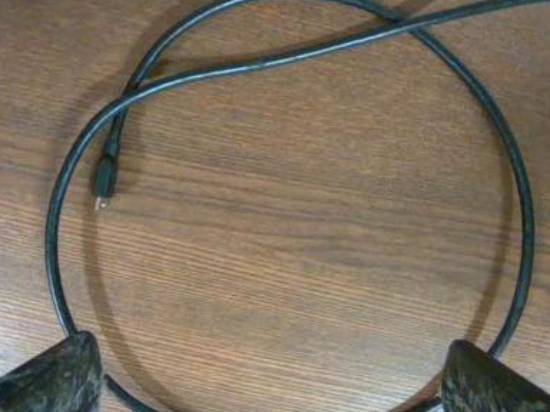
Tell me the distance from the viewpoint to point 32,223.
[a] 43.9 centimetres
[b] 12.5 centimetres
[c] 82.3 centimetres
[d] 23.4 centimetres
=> [d] 23.4 centimetres
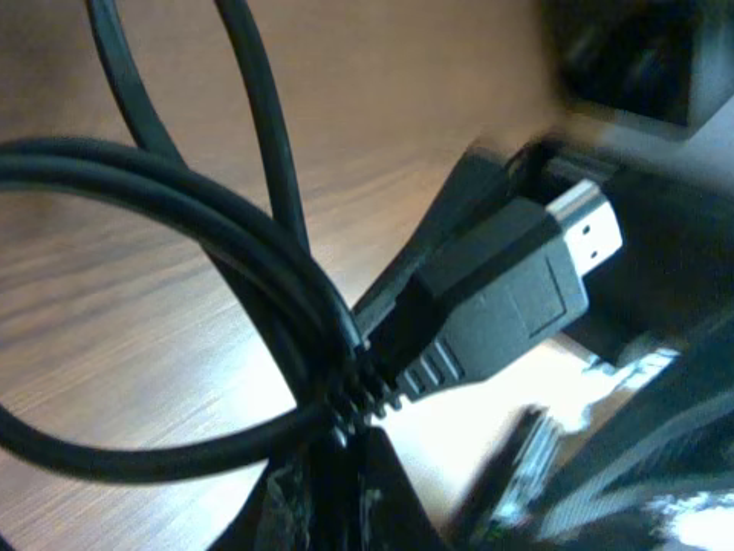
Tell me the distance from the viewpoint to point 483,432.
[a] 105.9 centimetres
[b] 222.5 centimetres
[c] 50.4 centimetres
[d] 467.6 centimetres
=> [c] 50.4 centimetres
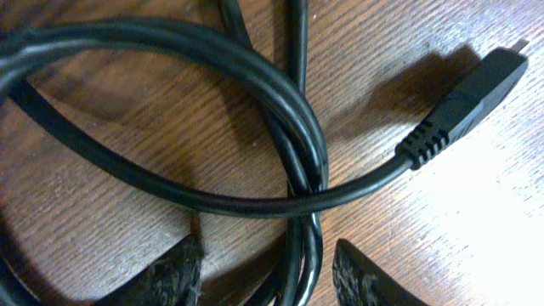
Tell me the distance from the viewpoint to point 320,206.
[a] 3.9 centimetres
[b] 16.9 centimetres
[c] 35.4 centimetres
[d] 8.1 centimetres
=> [d] 8.1 centimetres
